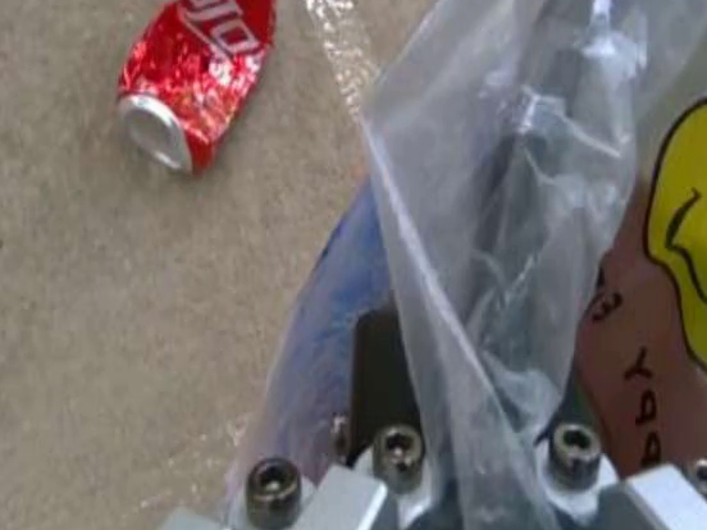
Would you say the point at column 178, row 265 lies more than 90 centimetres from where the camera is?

No

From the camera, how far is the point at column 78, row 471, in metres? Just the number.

0.375

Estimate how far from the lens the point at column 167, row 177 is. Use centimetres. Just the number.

44.7

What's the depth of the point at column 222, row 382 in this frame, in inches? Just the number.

16.2

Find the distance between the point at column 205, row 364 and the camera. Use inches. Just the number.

16.3

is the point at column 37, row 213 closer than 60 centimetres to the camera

Yes

